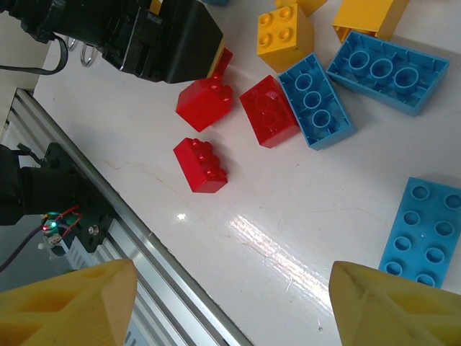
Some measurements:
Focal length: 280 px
(1) Relative to the blue lego near x=425, y=231, which way is the aluminium rail near x=145, y=246 in the photo: right or left?
[A] left
[B] right
Solution: A
(2) quick depth q: does the aluminium rail near x=145, y=246 need to go farther from the cam or closer to the cam to get to the blue lego near x=425, y=231?
[A] closer
[B] farther
Solution: A
